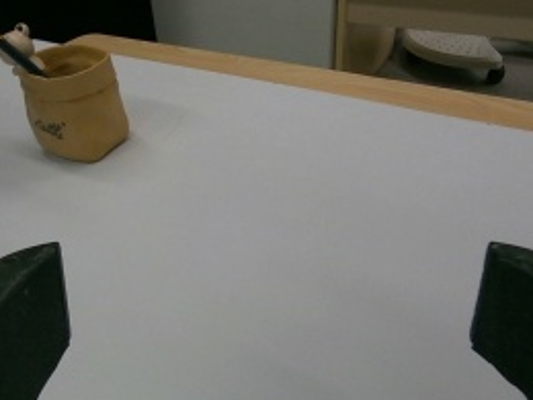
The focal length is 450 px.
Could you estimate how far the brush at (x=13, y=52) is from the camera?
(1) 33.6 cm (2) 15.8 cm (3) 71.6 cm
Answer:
(1)
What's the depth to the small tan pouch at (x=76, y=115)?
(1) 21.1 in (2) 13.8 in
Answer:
(2)
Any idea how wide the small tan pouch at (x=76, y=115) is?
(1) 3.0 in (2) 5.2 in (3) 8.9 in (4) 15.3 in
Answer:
(1)
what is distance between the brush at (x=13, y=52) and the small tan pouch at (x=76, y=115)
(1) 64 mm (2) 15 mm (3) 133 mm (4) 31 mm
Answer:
(1)
